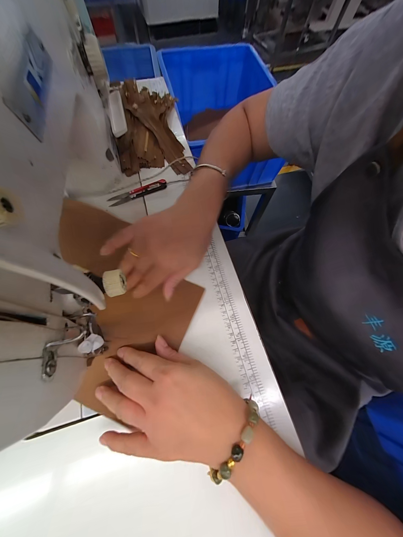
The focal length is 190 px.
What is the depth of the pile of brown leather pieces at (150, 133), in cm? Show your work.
Opposite edges: (130, 79), (130, 176)
Real size ≈ 19.9 cm
Size in the image = 176 − 79 = 97 px
Distance from the camera = focal length × real size / size in the image = 190 × 19.9 / 97 = 39.0 cm
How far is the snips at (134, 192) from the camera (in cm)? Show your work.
Opposite edges: (109, 201), (166, 181)
Real size ≈ 10.9 cm
Size in the image = √((166 − 109)² + (201 − 181)²) = 60 px
Distance from the camera = focal length × real size / size in the image = 190 × 10.9 / 60 = 34.5 cm
